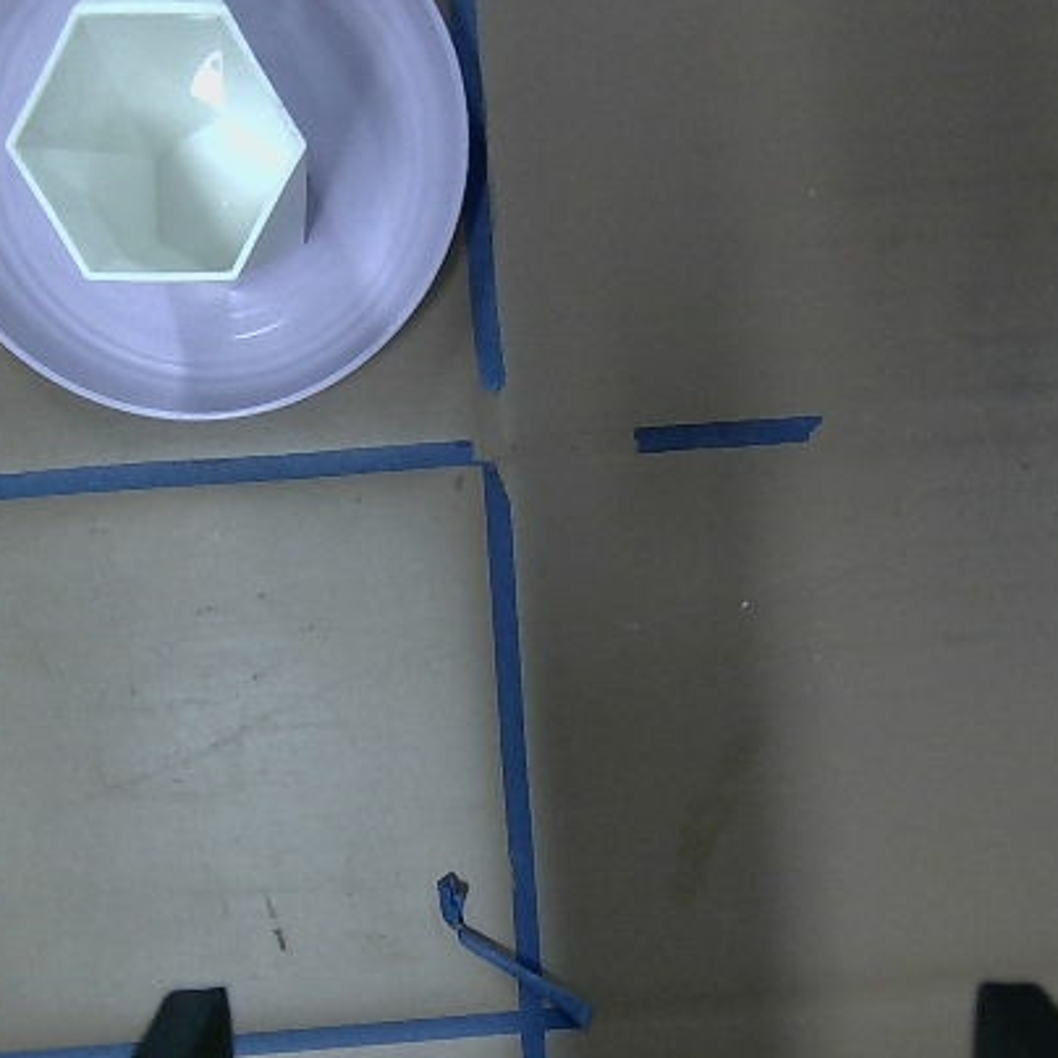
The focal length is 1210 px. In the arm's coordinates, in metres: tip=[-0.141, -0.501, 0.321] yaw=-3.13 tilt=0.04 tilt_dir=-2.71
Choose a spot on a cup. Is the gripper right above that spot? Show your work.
Cup: pixel (161, 142)
Going straight down, the gripper lands at: (519, 628)
Gap right in the picture ≈ -0.130 m
Gap up in the picture ≈ 0.187 m
Picture right, in the arm's axes = (cos(yaw), sin(yaw)) = (cos(-3.13), sin(-3.13)) = (-1.000, -0.012)
Picture up, in the arm's axes = (-sin(yaw), cos(yaw)) = (0.012, -1.000)
Move = gap right × picture right + gap up × picture up = -0.130 × (-1.000, -0.012) + 0.187 × (0.012, -1.000) = (0.132, -0.185) m
New position = tip + move = (-0.141, -0.501) + (0.132, -0.185) = (-0.009, -0.686) m
Length of the move = √(0.132² + (-0.185)²) = 0.227 m
Lined up (within 0.02 m)? 0.227 ≥ 0.02, so no
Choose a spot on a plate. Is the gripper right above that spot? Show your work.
Plate: pixel (357, 273)
Going straight down, the gripper lands at: (519, 628)
Gap right in the picture ≈ -0.060 m
Gap up in the picture ≈ 0.139 m
Picture right, in the arm's axes = (cos(yaw), sin(yaw)) = (cos(-3.13), sin(-3.13)) = (-1.000, -0.012)
Picture up, in the arm's axes = (-sin(yaw), cos(yaw)) = (0.012, -1.000)
Move = gap right × picture right + gap up × picture up = -0.060 × (-1.000, -0.012) + 0.139 × (0.012, -1.000) = (0.062, -0.138) m
New position = tip + move = (-0.141, -0.501) + (0.062, -0.138) = (-0.079, -0.639) m
Length of the move = √(0.062² + (-0.138)²) = 0.151 m
Lined up (within 0.02 m)? 0.151 ≥ 0.02, so no
